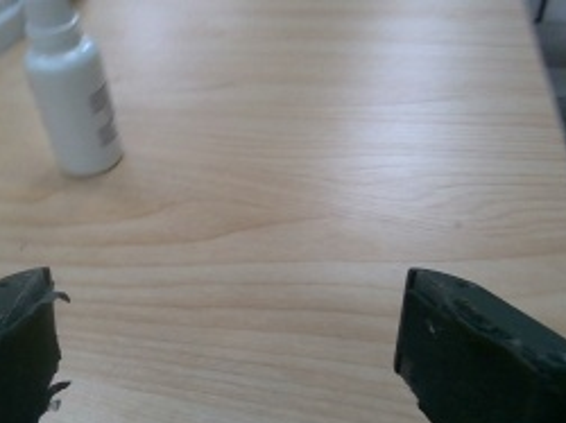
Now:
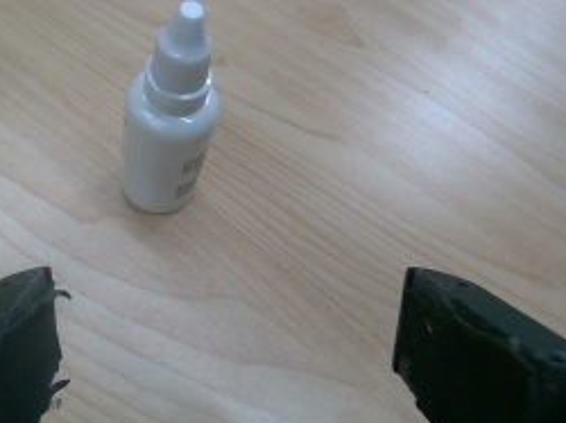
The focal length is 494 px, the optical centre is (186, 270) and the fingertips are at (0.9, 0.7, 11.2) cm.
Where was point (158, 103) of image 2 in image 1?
[45, 48]
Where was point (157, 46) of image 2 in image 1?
out of view
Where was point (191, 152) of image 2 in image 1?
[90, 83]
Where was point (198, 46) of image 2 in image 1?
out of view
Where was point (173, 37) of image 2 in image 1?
out of view
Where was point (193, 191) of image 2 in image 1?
[119, 143]
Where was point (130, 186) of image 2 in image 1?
[64, 159]
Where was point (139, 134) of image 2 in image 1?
[44, 85]
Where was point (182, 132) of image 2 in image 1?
[73, 61]
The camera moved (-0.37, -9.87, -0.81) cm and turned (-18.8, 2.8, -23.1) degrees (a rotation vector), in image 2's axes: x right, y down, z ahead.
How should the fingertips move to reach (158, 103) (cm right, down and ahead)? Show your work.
Same point in image 1: (45, 48)
Lens distortion: small
Without the rotation = (45, 48) rotated by (18.8, -2.8, 23.1) degrees = (143, -251)
Shift in y = -251 − 103 = -354 px
Pixels from centre = -251 − 270 = -521 px
Depth = (focal length × move down − pixels from centre × move ahead) ÷ shift = (494 × (-9.87) − (-521) × (-0.81)) ÷ (-354) = (-4875.78 − 422.01) ÷ (-354) = -5297.79 ÷ (-354) = 15.0 cm
Right of the camera = (x − centre x) × depth ÷ focal length = (158 − 186) × 15.0 ÷ 494 = -0.9 cm
Down from the camera = (y − centre y) × depth ÷ focal length = (103 − 270) × 15.0 ÷ 494 = -5.1 cm
Offset = (right, down, depth) − fingertips = (-0.9, -5.1, 15.0) − (0.9, 0.7, 11.2) = (-1.8, -5.8, 3.8) cm
If I closed now, would that point be between the fingertips? no
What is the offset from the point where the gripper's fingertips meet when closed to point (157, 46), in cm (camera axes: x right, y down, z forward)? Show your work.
Same point in image 1: out of view, so can't triangulate
Depth by eye ≈ 13.7 cm
Right of the camera = (x − centre x) × depth ÷ focal length = (157 − 186) × 13.7 ÷ 494 = -0.8 cm
Down from the camera = (y − centre y) × depth ÷ focal length = (46 − 270) × 13.7 ÷ 494 = -6.2 cm
Offset = (right, down, depth) − fingertips = (-0.8, -6.2, 13.7) − (0.9, 0.7, 11.2) = (-1.7, -6.9, 2.5) cm
If I closed now, would that point be between the fingertips? no
